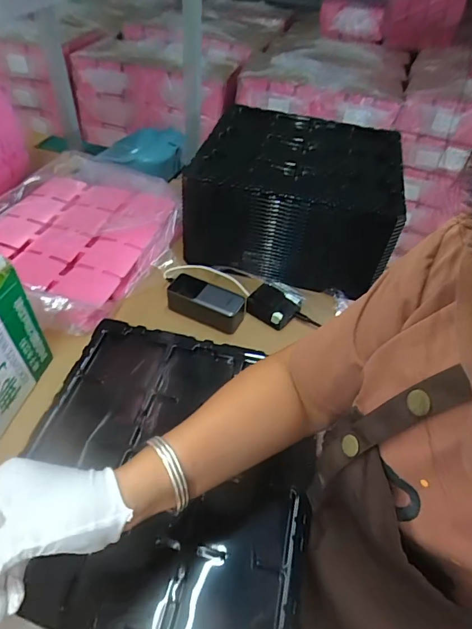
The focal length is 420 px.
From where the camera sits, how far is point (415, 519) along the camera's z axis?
0.271m

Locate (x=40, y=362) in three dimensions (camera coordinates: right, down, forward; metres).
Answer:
(-0.289, 0.072, 0.616)

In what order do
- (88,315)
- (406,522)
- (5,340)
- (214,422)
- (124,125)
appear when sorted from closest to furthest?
(406,522)
(214,422)
(5,340)
(88,315)
(124,125)

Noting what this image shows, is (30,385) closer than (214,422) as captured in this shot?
No

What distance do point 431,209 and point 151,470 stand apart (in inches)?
71.74

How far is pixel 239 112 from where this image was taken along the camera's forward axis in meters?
0.905

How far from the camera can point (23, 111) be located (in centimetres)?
175.5

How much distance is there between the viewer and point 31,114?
69.63 inches

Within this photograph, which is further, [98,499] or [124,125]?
[124,125]

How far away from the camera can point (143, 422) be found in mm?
532

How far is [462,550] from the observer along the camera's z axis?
237mm

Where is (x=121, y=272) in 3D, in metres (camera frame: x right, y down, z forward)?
(-0.203, -0.075, 0.742)

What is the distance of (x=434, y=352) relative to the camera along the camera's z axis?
0.274 metres

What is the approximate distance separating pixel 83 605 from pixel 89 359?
29.1 cm

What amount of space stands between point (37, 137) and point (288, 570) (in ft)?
4.881

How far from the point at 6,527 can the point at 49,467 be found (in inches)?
1.77

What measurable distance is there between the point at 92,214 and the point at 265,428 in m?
0.625

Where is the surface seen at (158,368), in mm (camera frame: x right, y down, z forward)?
(-109, 75, 582)

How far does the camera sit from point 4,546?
267 millimetres

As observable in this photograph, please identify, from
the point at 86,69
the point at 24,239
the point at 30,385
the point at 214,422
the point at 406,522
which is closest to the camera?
the point at 406,522

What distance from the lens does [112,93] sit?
1785 mm

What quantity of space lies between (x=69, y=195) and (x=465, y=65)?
72.07 inches

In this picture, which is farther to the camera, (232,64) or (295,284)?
(232,64)
